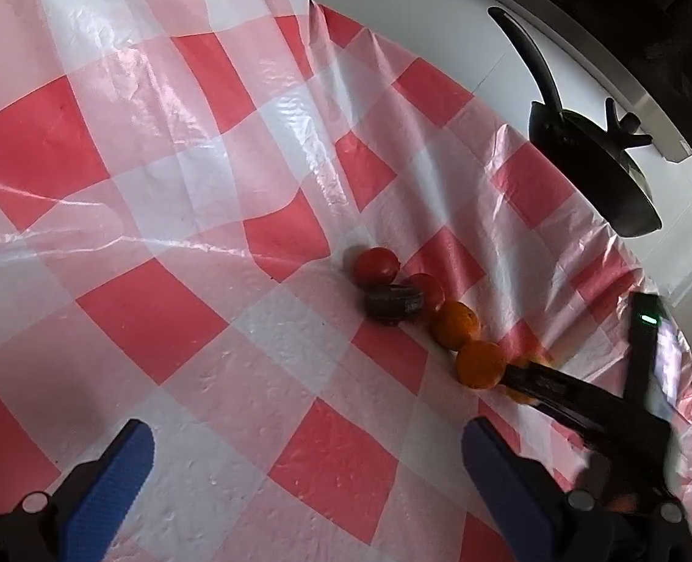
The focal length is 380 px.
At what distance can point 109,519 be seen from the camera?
0.063 metres

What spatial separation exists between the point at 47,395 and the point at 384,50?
329 mm

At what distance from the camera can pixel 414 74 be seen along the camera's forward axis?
0.278m

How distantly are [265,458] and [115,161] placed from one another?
14.4 cm

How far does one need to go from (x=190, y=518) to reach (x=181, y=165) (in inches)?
5.94

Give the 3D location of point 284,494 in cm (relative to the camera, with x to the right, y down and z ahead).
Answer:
(-2.3, 8.5, 13.1)

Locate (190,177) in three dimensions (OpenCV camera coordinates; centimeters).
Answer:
(-7.4, -5.2, 16.8)

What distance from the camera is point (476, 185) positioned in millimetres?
289

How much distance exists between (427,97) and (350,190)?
10.5 centimetres

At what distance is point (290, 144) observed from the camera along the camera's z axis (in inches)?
8.93

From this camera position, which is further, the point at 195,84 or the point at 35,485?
the point at 195,84

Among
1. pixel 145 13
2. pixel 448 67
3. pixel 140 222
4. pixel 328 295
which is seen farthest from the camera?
pixel 448 67

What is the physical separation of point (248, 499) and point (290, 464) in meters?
0.027

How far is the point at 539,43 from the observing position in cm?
65.9

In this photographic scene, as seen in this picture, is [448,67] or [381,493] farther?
[448,67]

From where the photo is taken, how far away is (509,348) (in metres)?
0.326

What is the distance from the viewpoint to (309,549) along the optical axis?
0.117 meters

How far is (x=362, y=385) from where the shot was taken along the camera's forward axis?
20.8 centimetres

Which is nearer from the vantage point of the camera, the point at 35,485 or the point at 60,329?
the point at 35,485

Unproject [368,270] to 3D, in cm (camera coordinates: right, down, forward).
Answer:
(1.6, -0.8, 27.7)

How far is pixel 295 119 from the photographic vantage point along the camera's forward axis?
0.752ft

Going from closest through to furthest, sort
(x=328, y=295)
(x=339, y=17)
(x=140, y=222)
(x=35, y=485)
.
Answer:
(x=35, y=485) < (x=140, y=222) < (x=328, y=295) < (x=339, y=17)

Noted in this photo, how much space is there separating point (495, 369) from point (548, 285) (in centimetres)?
9.8
